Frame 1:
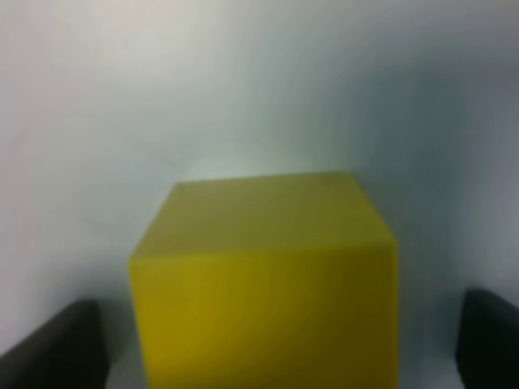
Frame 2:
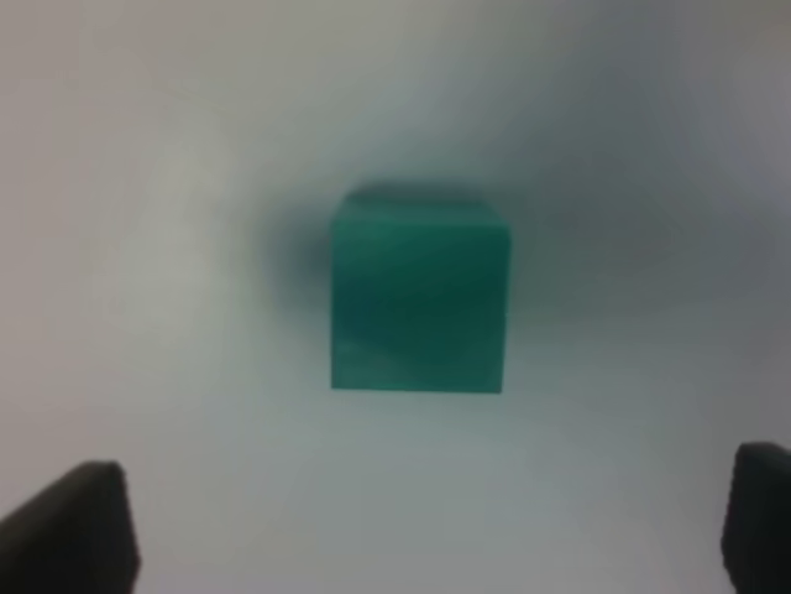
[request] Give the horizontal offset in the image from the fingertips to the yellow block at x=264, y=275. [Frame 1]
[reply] left 0.3 centimetres
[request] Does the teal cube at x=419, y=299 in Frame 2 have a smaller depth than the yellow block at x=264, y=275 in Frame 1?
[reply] no
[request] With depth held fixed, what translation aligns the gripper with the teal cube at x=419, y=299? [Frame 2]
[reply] right 0.4 centimetres, up 0.7 centimetres
